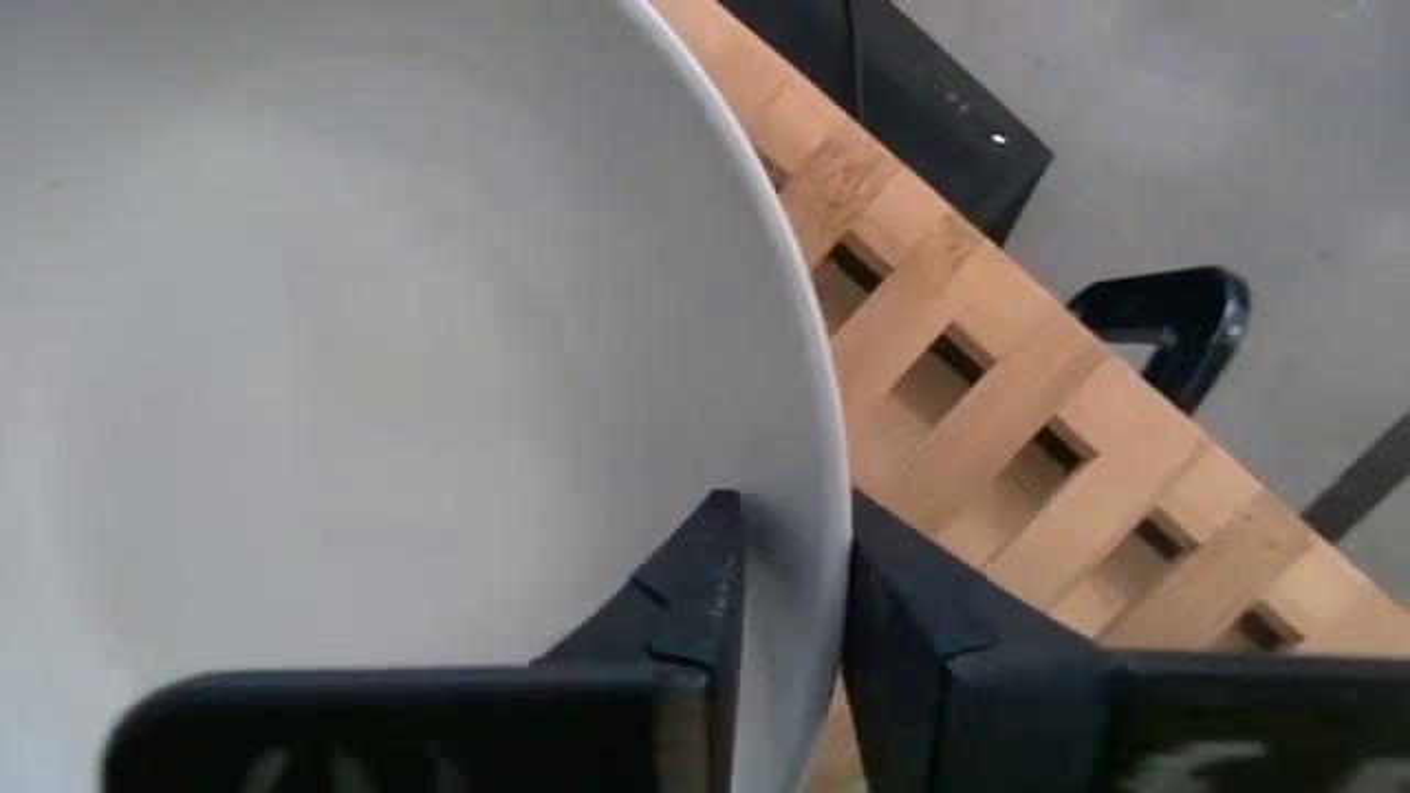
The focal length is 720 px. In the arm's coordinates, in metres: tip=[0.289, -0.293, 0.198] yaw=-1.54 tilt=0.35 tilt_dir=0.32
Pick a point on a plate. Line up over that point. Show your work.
Plate: pixel (413, 329)
Going straight down, the gripper lands at: (786, 519)
Gap right in the picture ≈ -0.072 m
Gap up in the picture ≈ 0.031 m
Picture right, in the arm's axes = (cos(yaw), sin(yaw)) = (cos(-1.54), sin(-1.54)) = (0.031, -1.000)
Picture up, in the arm's axes = (-sin(yaw), cos(yaw)) = (1.000, 0.031)
Move = gap right * picture right + gap up * picture up = -0.072 * (0.031, -1.000) + 0.031 * (1.000, 0.031) = (0.029, 0.073) m
Goal = tip + move = (0.289, -0.293) + (0.029, 0.073) = (0.318, -0.220) m
Distance to move = sqrt(0.029^2 + 0.073^2) = 0.079 m
Lined up before moving (within 0.02 m)? 0.079 >= 0.02, so no
